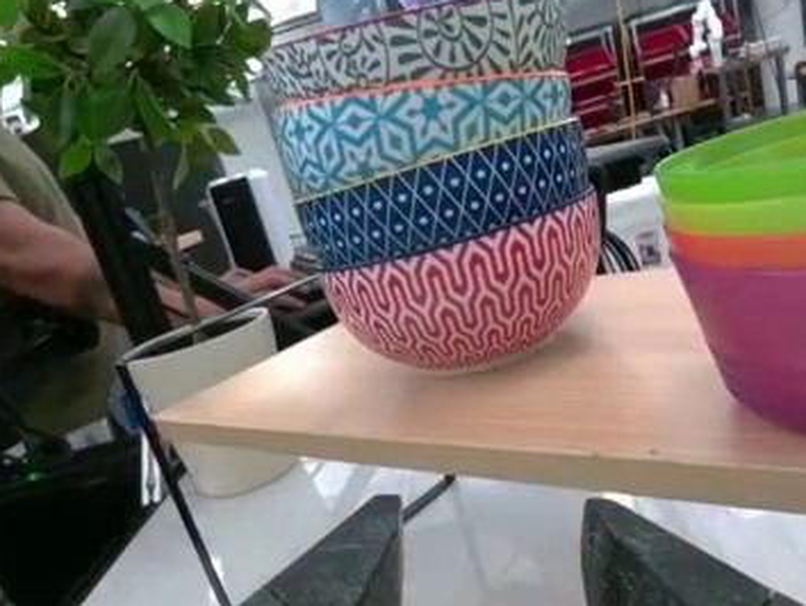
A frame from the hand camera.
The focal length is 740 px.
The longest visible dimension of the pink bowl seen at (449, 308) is 10.5 cm.
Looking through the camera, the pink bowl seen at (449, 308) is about 27.9 cm away.
